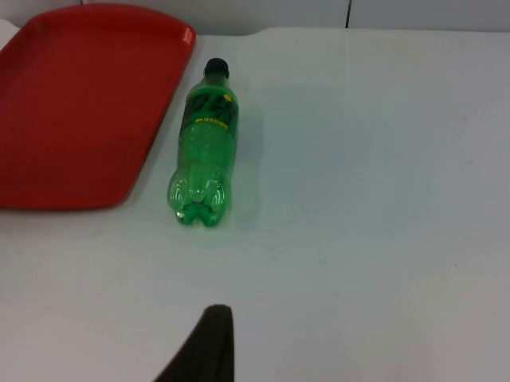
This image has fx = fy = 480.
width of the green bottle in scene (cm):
6
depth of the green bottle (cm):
46
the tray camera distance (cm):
66
